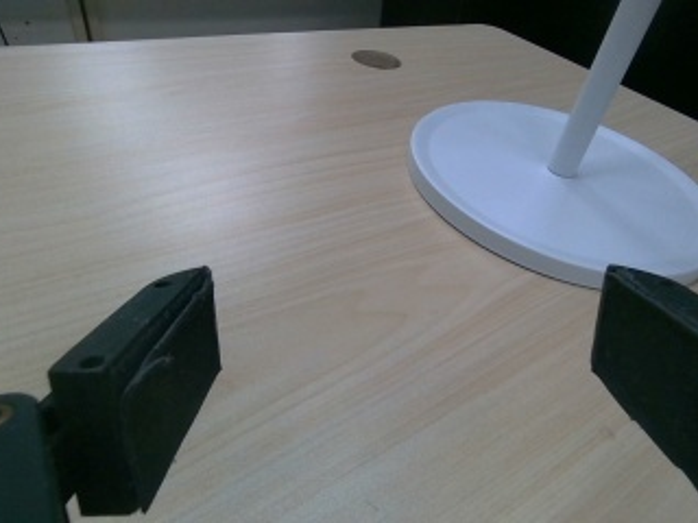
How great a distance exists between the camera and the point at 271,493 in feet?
0.50

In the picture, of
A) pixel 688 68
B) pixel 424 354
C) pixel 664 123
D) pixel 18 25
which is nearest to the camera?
pixel 424 354

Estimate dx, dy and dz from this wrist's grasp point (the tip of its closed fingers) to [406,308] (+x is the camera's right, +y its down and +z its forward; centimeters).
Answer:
(1.5, 1.4, 10.8)

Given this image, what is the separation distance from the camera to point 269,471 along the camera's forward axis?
0.16 m

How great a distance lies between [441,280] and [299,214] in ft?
0.28

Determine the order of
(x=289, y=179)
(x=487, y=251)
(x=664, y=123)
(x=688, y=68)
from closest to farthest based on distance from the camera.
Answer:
1. (x=487, y=251)
2. (x=289, y=179)
3. (x=664, y=123)
4. (x=688, y=68)

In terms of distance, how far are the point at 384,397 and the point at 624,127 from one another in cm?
37.7

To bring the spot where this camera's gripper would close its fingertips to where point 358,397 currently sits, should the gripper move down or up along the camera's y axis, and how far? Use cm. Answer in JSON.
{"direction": "down", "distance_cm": 4.5}

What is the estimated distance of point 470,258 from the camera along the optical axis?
0.26 m

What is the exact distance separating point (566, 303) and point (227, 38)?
1.274 feet

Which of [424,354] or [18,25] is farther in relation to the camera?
[18,25]

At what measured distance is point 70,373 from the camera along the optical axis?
6.1 cm

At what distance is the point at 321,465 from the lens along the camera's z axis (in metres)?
0.16

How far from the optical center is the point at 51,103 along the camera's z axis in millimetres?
319

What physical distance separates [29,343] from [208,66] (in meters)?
0.29

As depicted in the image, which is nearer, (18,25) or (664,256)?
(664,256)

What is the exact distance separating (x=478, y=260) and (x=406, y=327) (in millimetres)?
68

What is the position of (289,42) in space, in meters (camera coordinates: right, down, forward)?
(-0.058, -0.215, 0.463)

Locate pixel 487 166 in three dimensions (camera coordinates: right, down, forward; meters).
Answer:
(0.091, -0.063, 0.310)

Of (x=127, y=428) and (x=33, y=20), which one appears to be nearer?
(x=127, y=428)

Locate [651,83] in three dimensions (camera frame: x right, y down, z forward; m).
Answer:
(0.528, -0.311, 0.808)

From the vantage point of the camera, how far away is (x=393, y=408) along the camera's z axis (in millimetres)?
181

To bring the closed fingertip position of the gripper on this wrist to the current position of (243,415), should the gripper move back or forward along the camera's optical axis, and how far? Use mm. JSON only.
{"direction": "forward", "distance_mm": 59}

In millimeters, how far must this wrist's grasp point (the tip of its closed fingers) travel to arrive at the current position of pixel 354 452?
81

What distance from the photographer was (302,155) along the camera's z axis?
0.31 meters

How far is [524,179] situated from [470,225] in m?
0.07

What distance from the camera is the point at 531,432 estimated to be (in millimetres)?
181
